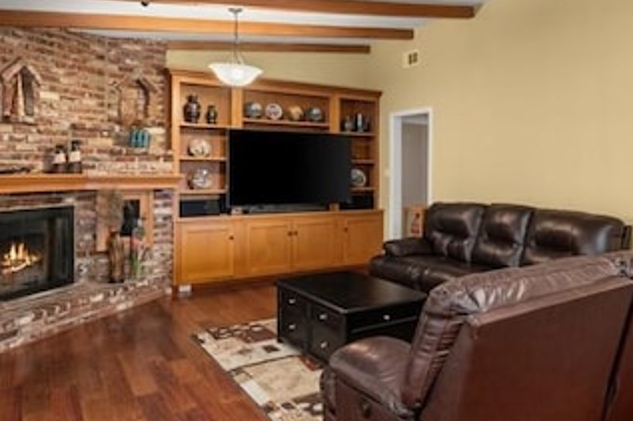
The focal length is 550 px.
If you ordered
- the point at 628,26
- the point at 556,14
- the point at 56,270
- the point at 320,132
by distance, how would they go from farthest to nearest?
the point at 320,132
the point at 56,270
the point at 556,14
the point at 628,26

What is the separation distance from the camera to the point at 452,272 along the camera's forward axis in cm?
454

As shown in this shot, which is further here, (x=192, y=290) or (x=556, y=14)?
(x=192, y=290)

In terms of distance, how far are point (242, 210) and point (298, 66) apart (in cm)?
198

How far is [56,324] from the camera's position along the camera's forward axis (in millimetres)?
5293

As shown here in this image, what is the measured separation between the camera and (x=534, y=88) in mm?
4790

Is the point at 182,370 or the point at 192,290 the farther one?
the point at 192,290

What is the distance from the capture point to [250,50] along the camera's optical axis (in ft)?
22.4

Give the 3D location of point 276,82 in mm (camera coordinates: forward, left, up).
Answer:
(6750, 417, 1543)

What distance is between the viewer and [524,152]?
16.3 ft

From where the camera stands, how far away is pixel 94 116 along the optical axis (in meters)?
6.12

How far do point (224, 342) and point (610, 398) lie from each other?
10.0 ft

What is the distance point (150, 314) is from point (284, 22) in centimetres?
310

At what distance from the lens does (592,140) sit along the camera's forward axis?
13.8ft

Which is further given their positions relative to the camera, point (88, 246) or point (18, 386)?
point (88, 246)

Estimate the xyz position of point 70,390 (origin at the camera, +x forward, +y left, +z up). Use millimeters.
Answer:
(3967, 1428, -1075)

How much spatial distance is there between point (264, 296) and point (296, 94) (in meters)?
2.45

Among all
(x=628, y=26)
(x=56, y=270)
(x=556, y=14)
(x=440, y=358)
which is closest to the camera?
(x=440, y=358)

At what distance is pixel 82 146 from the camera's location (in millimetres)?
6041

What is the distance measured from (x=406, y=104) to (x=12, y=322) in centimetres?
440

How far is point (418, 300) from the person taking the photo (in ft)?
12.7

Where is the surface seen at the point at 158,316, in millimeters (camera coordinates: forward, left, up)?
(5645, 1346, -932)

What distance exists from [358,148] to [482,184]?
2381 millimetres
